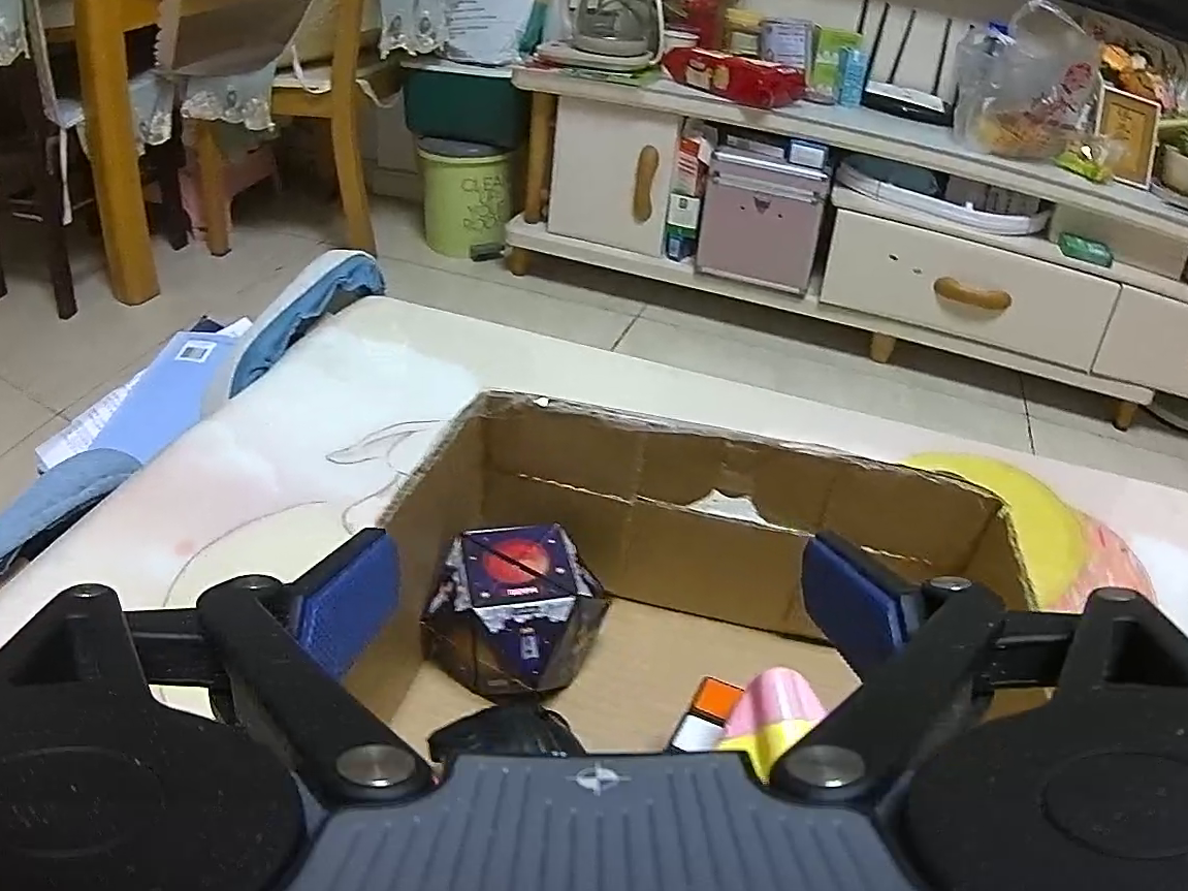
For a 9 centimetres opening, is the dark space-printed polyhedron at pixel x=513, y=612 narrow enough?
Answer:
yes
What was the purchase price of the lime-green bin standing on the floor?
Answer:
The price of the bin cannot be determined from this photo.
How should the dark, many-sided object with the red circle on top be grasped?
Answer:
It should be gripped gently on opposite sides, as its faceted shell may dent if squeezed firmly.
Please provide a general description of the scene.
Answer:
A gripper with blue pads is positioned above an open cardboard box that holds several small objects, resting on a pale surface with a printed design. Behind it, a low white cabinet with wooden handles holds assorted household items on a tiled floor. Wooden chairs and a green bin stand toward the left.
